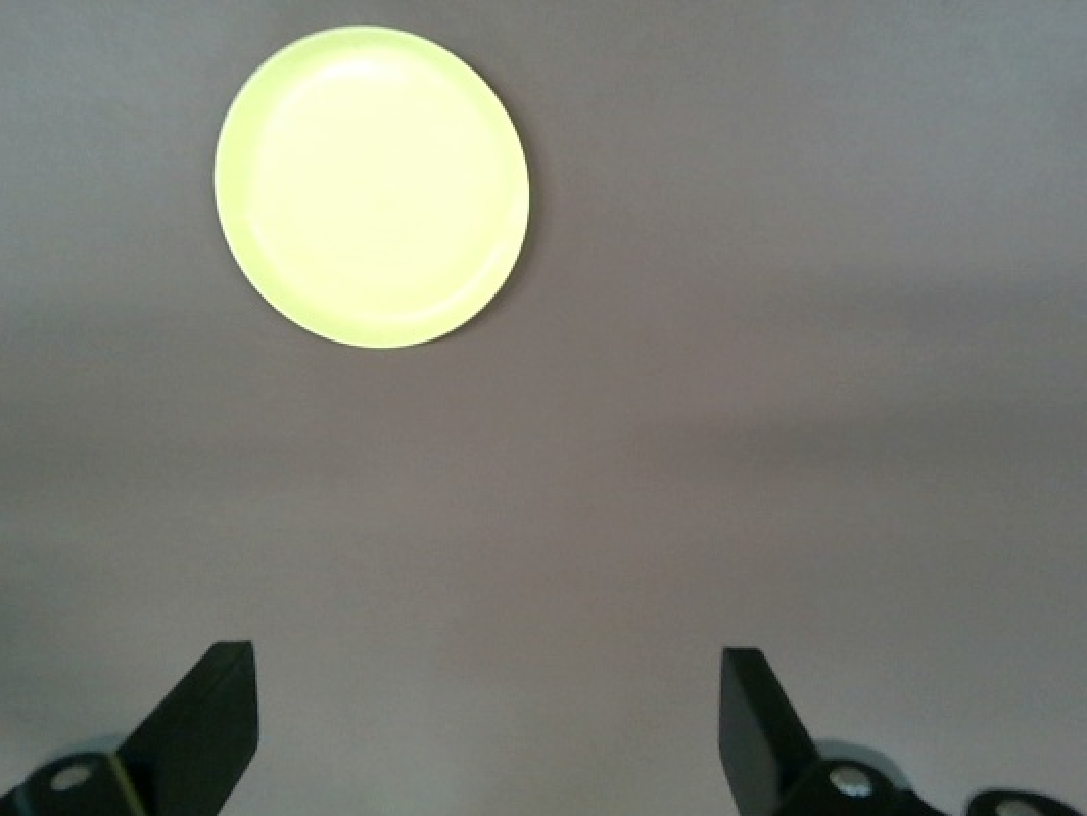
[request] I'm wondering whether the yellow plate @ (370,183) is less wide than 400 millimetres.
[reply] yep
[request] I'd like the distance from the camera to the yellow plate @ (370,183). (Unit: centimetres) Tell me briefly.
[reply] In this image, the depth of the yellow plate @ (370,183) is roughly 47.8 centimetres.
